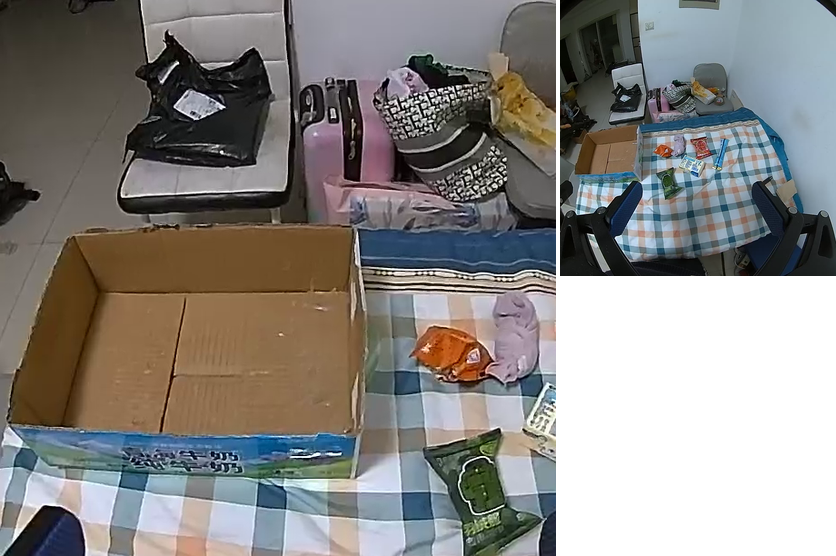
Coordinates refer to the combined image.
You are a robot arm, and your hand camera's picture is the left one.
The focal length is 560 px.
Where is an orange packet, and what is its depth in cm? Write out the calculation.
Pixel: (451, 353)
Opposite edges: (417, 340), (486, 370)
Size in pixels = sqrt((486 - 417)^2 + (370 - 340)^2) = 75 px
Real size: about 8.0 cm
Depth = focal length * real size / size in pixels = 560 * 8.0 / 75 = 59.7 cm
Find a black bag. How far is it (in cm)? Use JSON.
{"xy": [205, 110], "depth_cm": 128.6}
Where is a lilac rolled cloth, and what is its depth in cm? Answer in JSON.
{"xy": [515, 334], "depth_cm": 59.2}
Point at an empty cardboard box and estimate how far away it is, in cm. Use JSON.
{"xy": [205, 356], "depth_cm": 60.9}
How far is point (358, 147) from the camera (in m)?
1.264
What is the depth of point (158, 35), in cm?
125.5
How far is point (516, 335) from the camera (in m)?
0.587
